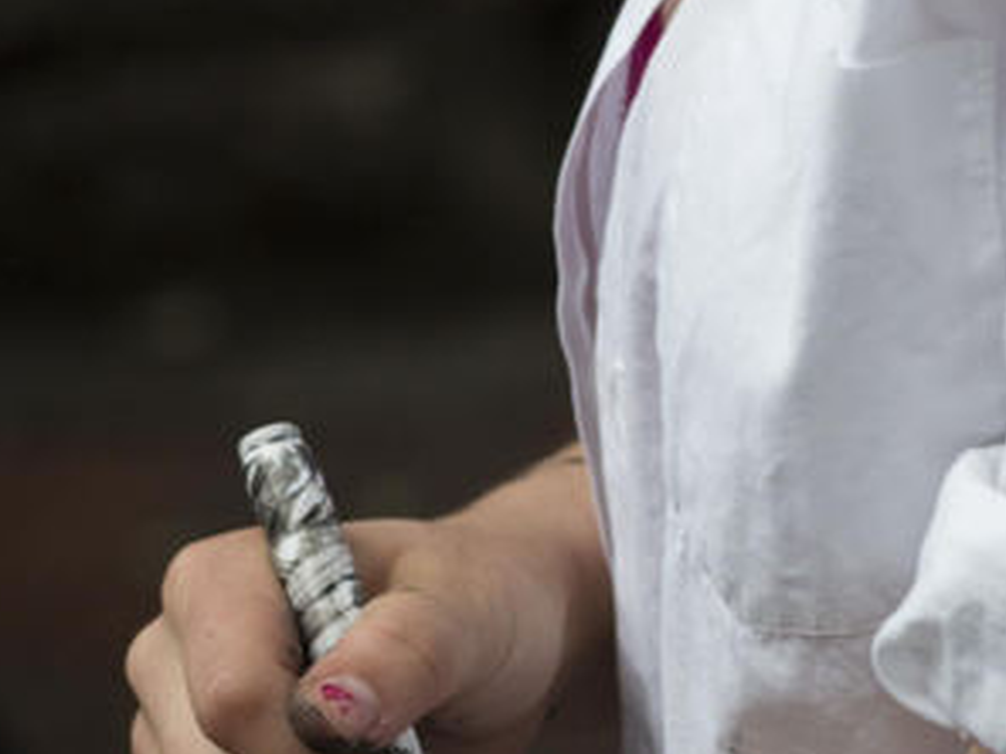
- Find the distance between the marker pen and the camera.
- around 41.5 inches
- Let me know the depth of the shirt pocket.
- around 36.3 inches
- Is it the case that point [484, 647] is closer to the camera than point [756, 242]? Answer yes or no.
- no
